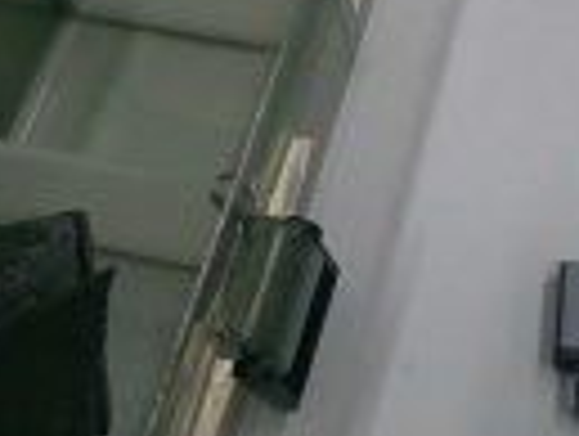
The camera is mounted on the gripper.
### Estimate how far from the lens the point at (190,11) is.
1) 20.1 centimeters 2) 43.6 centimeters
1

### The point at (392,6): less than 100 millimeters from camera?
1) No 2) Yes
1

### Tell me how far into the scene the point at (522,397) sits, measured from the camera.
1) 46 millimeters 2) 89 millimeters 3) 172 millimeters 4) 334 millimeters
3

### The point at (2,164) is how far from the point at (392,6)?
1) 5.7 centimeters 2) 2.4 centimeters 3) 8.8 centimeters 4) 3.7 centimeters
3

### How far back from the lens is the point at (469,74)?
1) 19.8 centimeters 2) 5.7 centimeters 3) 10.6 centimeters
1

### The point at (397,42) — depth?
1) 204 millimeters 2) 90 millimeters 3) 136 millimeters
1

